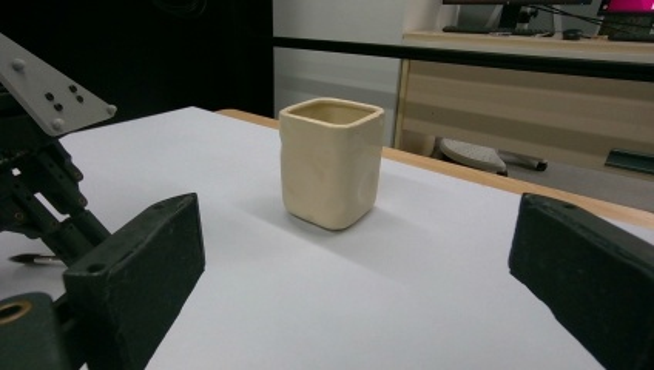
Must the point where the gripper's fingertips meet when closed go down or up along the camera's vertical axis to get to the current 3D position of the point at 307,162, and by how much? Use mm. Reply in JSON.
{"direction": "up", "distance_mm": 26}

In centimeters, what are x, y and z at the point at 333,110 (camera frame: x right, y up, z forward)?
(0.8, 7.7, 34.5)

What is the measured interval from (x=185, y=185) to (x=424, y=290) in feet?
0.97

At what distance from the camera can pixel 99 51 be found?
124.2 cm

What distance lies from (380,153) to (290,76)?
1671mm

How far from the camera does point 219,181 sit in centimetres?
41.6

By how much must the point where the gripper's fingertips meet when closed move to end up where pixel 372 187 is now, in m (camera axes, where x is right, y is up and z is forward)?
(0.037, 0.004, 0.221)

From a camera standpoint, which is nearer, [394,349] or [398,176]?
[394,349]

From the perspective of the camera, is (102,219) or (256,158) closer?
(102,219)

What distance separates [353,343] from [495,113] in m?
1.36

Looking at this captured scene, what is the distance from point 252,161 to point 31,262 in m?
0.26

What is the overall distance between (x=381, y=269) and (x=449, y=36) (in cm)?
128.9

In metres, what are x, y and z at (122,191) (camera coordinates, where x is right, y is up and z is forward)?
(-0.234, -0.008, 0.384)

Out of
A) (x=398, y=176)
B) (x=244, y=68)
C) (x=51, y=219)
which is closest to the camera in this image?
(x=51, y=219)

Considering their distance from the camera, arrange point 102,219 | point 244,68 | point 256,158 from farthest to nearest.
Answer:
1. point 244,68
2. point 256,158
3. point 102,219

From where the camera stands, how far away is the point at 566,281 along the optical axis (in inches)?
3.00

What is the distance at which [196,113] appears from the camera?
27.21 inches

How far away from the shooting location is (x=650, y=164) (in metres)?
1.11

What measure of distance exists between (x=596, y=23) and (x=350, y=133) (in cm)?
174.2

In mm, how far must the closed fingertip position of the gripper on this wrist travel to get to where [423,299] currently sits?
166

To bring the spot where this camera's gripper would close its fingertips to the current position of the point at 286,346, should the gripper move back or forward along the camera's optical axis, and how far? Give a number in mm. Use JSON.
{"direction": "forward", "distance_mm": 96}

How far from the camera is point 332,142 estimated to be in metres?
0.27

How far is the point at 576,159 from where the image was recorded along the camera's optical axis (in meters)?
1.24

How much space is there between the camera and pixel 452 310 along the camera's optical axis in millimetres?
237

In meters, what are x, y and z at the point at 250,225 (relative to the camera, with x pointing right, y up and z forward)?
(-0.074, -0.040, 0.329)

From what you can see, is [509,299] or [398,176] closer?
[509,299]

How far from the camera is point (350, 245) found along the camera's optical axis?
0.994 feet
